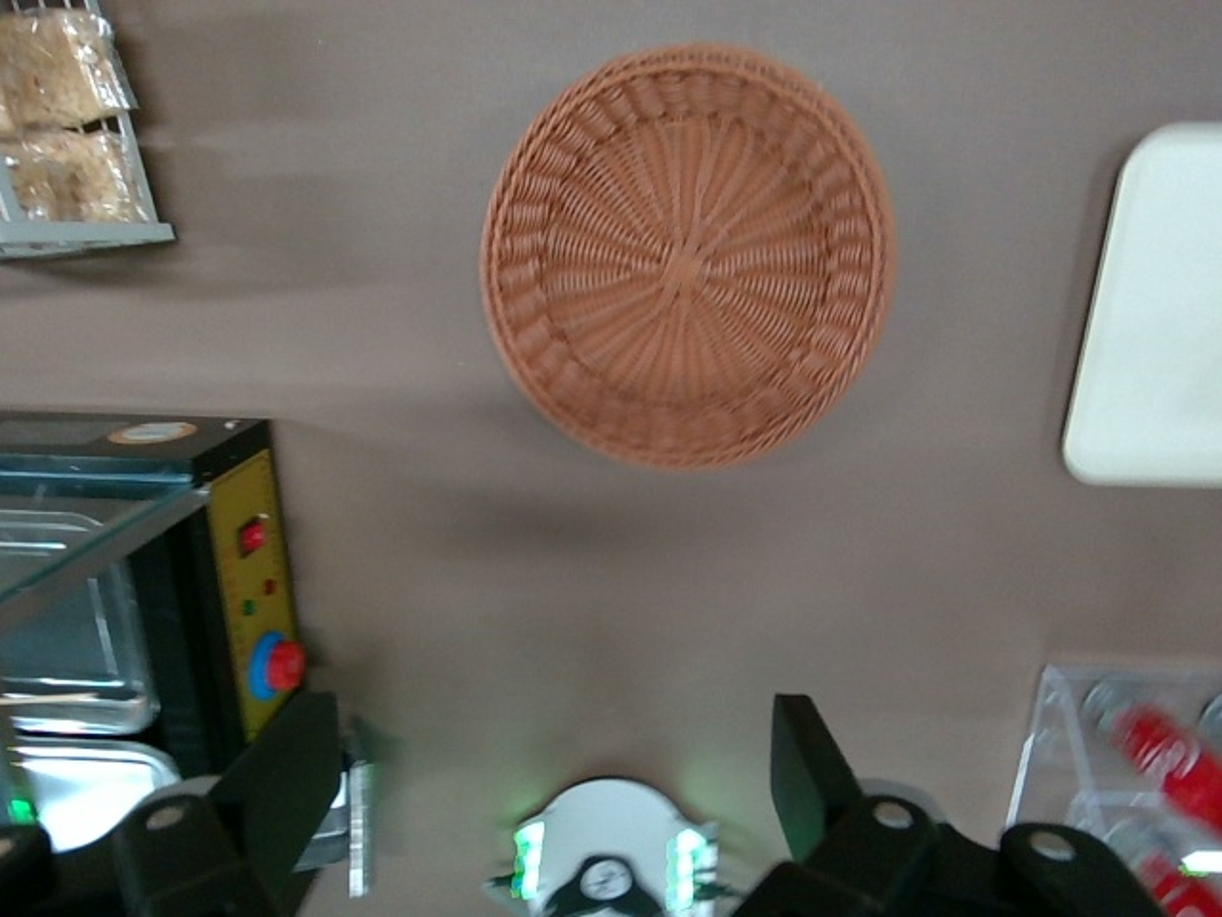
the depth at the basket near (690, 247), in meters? 0.563m
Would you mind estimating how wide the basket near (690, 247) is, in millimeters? 292mm
